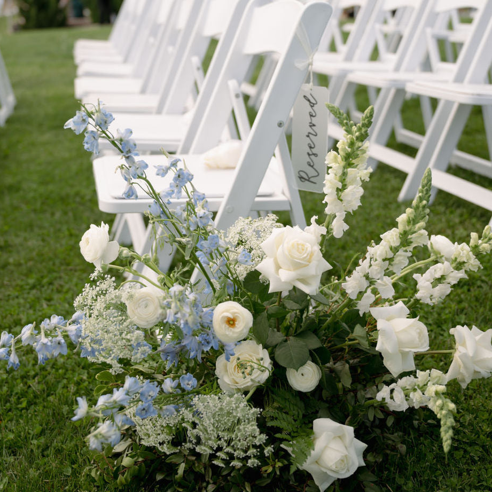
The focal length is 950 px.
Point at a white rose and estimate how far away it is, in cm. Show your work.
Position in the image: (333, 453)
Edge pixels: (322, 491), (341, 424)
Span in pixels = √((341 − 322)² + (491 − 424)²) = 70 px
True span ≈ 11.7 cm
Distance = focal length × true span ÷ span in pixels = 950 × 11.7 ÷ 70 = 158.8 cm
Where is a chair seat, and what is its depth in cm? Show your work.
Position in the image: (200, 180)
Edge pixels: (95, 182), (279, 185)
Span in pixels = √((279 − 95)² + (185 − 182)²) = 184 px
True span ≈ 38.3 cm
Distance = focal length × true span ÷ span in pixels = 950 × 38.3 ÷ 184 = 197.7 cm
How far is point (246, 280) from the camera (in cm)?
164.6
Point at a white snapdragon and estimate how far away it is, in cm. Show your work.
Position in the image: (345, 182)
Edge pixels: (335, 236), (352, 138)
Span in pixels = √((352 − 335)² + (236 − 138)²) = 99 px
True span ≈ 16.0 cm
Distance = focal length × true span ÷ span in pixels = 950 × 16.0 ÷ 99 = 153.5 cm
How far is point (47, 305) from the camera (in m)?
2.395
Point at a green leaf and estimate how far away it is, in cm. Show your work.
Position in the image: (292, 353)
Edge pixels: (274, 356), (307, 351)
Span in pixels = √((307 − 274)² + (356 − 351)²) = 33 px
True span ≈ 5.6 cm
Distance = focal length × true span ÷ span in pixels = 950 × 5.6 ÷ 33 = 161.2 cm
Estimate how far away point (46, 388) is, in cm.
201.4
